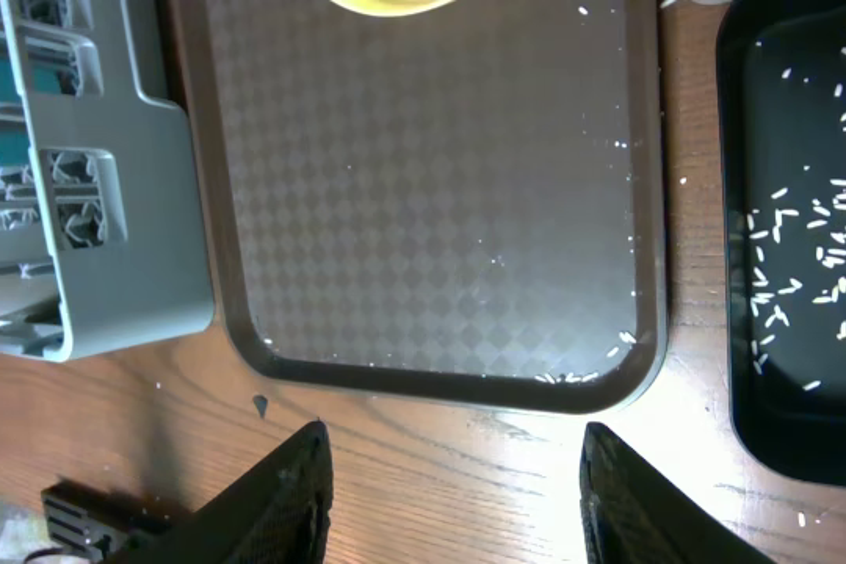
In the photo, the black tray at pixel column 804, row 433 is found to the right of the gripper.
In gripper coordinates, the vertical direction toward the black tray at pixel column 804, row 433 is down.
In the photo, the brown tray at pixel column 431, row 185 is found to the left of the gripper.
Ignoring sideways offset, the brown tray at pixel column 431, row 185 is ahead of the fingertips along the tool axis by 20.9 centimetres.
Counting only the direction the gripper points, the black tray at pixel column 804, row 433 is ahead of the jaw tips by 9.9 centimetres.
